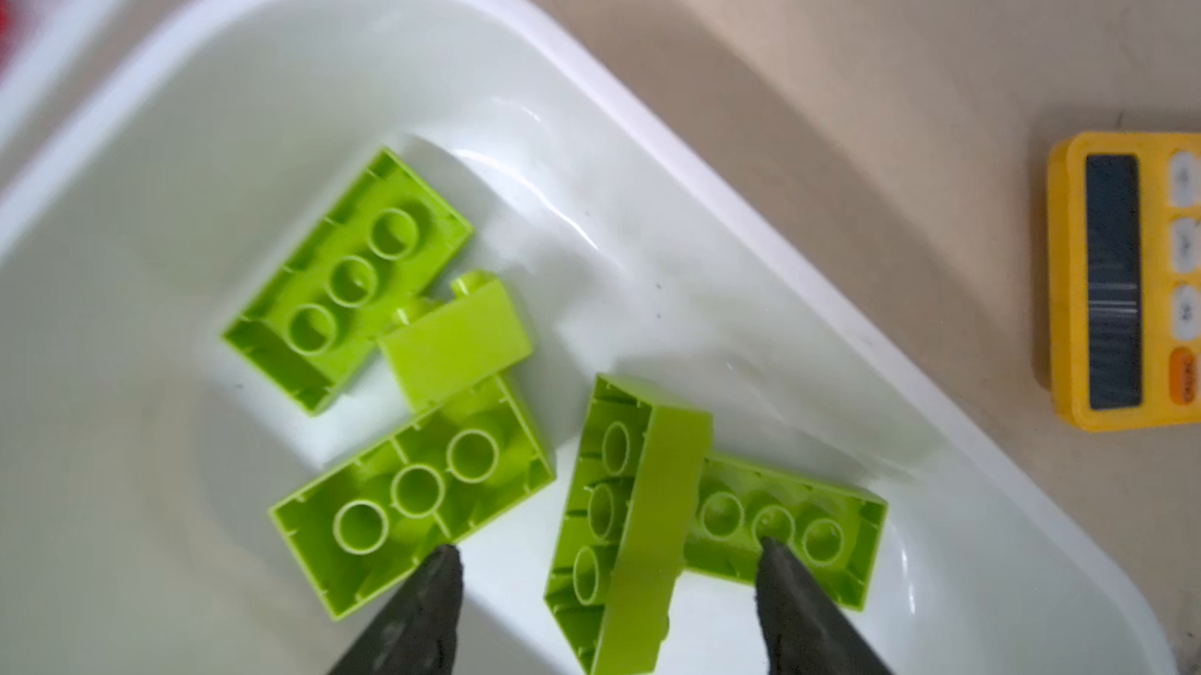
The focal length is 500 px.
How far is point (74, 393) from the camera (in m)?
0.11
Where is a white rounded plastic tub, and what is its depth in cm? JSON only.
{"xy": [113, 612], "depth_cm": 11.3}
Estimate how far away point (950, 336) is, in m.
0.17
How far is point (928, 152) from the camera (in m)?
0.17
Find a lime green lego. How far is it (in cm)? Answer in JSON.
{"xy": [391, 233], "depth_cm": 14.0}
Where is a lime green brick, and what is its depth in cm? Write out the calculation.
Pixel: (456, 342)
Endpoints: (391, 370), (514, 306)
Apparent size = √((514 - 391)² + (370 - 306)²) = 139 px
True size ≈ 3.2 cm
Depth = focal length · true size / apparent size = 500 · 3.2 / 139 = 11.5 cm
